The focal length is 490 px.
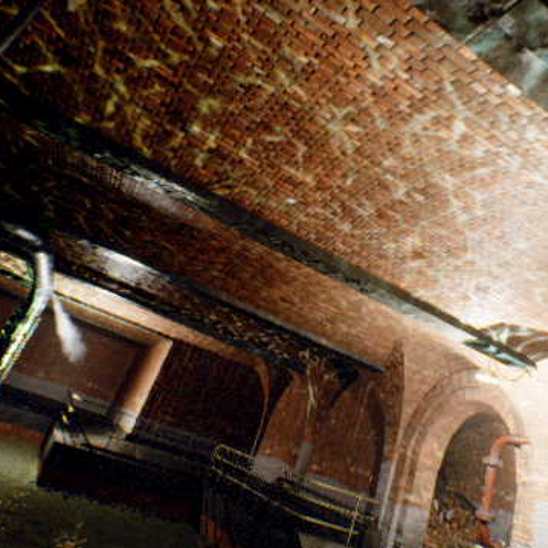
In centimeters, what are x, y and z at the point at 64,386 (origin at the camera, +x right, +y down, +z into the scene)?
(-1067, 570, 2895)

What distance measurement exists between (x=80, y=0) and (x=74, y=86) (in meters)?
1.30

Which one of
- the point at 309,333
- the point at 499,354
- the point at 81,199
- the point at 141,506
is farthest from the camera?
the point at 141,506

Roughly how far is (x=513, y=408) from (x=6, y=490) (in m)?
23.7

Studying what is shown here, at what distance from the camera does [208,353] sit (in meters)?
21.7

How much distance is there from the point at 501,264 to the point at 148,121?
500cm

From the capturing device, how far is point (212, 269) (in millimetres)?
11115

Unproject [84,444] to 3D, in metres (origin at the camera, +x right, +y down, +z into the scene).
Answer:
(-6.04, 5.51, 18.31)

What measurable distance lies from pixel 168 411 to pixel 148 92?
55.8ft

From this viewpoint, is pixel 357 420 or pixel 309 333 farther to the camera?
pixel 357 420

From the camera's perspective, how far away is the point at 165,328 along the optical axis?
20864 mm

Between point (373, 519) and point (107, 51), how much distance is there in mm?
12048

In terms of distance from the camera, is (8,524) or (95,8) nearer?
(95,8)

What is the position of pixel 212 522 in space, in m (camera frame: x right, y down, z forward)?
(-1.68, 7.50, 16.55)

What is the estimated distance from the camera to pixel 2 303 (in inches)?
1123

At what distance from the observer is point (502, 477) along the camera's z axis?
51.4 feet

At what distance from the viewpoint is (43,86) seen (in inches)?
239

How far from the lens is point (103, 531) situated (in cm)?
1742

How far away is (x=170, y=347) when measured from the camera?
2122cm

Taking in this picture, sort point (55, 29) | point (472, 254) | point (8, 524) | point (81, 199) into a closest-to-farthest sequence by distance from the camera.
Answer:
point (55, 29)
point (472, 254)
point (81, 199)
point (8, 524)

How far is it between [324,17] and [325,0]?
0.20 meters

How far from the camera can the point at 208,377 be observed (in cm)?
2152

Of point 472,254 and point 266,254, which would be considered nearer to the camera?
point 472,254
